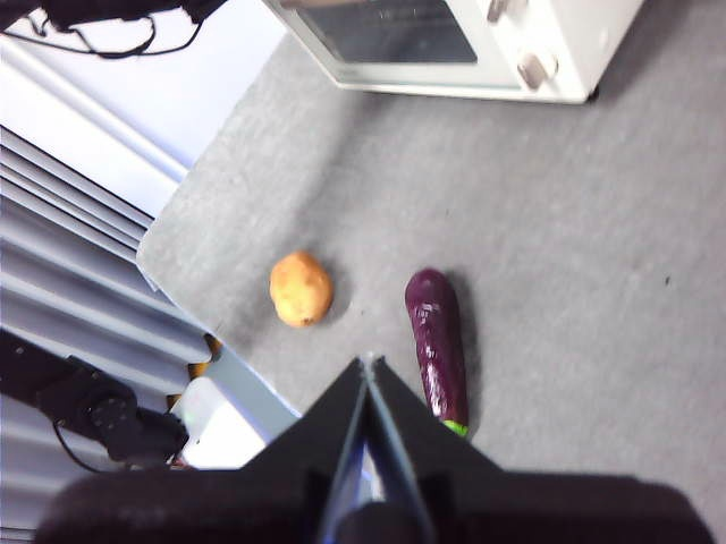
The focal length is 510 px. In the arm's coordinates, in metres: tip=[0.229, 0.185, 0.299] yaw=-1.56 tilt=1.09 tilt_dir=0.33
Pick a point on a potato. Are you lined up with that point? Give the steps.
Potato: pixel (301, 288)
Where the gripper would land if it went straight down: (592, 535)
Error right in the picture ≈ -0.218 m
Error up in the picture ≈ 0.234 m
Picture right, in the arm's axes = (cos(yaw), sin(yaw)) = (cos(-1.56), sin(-1.56)) = (0.011, -1.000)
Picture up, in the arm's axes = (-sin(yaw), cos(yaw)) = (1.000, 0.011)
Move = error right × picture right + error up × picture up = -0.218 × (0.011, -1.000) + 0.234 × (1.000, 0.011) = (0.232, 0.221) m
Goal = tip + move = (0.229, 0.185) + (0.232, 0.221) = (0.461, 0.406) m
Length of the move = √(0.232² + 0.221²) = 0.320 m
Lined up (within 0.02 m)? 0.320 ≥ 0.02, so no
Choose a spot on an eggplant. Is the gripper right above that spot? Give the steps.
Eggplant: pixel (437, 346)
Where the gripper would land if it went straight down: (592, 535)
Error right in the picture ≈ -0.081 m
Error up in the picture ≈ 0.141 m
Picture right, in the arm's axes = (cos(yaw), sin(yaw)) = (cos(-1.56), sin(-1.56)) = (0.011, -1.000)
Picture up, in the arm's axes = (-sin(yaw), cos(yaw)) = (1.000, 0.011)
Move = error right × picture right + error up × picture up = -0.081 × (0.011, -1.000) + 0.141 × (1.000, 0.011) = (0.140, 0.083) m
Goal = tip + move = (0.229, 0.185) + (0.140, 0.083) = (0.369, 0.268) m
Length of the move = √(0.140² + 0.083²) = 0.163 m
Lined up (within 0.02 m)? 0.163 ≥ 0.02, so no
